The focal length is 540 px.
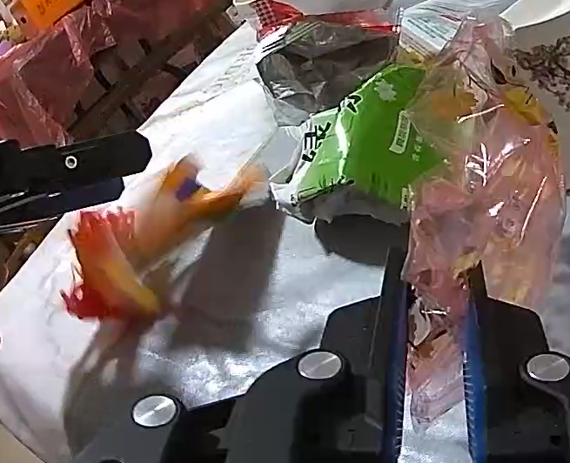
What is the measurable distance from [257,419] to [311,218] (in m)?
0.189

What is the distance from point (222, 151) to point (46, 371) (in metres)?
0.204

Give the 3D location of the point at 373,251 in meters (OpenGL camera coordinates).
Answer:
(0.041, -0.010, -0.249)

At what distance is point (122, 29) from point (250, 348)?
170.2 centimetres

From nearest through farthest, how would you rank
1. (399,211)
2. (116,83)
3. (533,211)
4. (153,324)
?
(533,211) → (399,211) → (153,324) → (116,83)

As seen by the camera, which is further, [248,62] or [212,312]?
[248,62]

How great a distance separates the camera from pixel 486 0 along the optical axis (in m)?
0.373

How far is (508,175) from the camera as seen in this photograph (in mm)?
119

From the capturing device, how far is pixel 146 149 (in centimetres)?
23.3

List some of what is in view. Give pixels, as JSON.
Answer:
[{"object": "clear pink candy wrapper", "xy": [493, 190]}]

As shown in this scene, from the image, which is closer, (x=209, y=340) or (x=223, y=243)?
(x=209, y=340)

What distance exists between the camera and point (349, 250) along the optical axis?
258 millimetres

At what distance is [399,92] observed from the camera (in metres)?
0.243

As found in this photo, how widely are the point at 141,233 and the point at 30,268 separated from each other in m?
0.194

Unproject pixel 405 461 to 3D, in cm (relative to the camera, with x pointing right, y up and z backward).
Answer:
(3.6, -8.1, -17.1)

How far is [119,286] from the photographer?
281 mm

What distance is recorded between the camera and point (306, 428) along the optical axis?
0.074 metres

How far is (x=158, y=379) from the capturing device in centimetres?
26.2
